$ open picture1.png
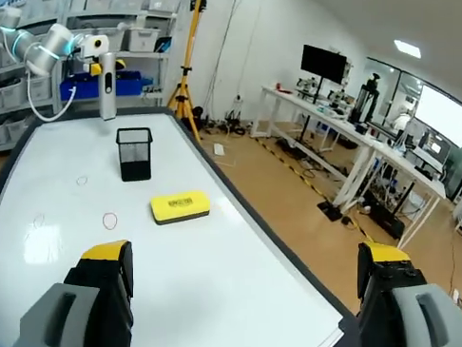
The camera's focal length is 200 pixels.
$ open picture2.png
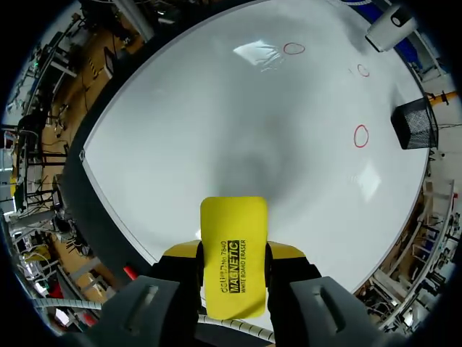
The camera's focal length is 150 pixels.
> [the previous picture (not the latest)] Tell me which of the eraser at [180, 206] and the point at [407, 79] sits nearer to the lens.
The eraser at [180, 206]
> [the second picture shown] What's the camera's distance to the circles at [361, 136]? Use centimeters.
15.8 centimeters
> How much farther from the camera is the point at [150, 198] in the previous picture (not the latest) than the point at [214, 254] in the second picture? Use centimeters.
29.8 centimeters
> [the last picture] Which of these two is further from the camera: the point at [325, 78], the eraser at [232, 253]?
The point at [325, 78]
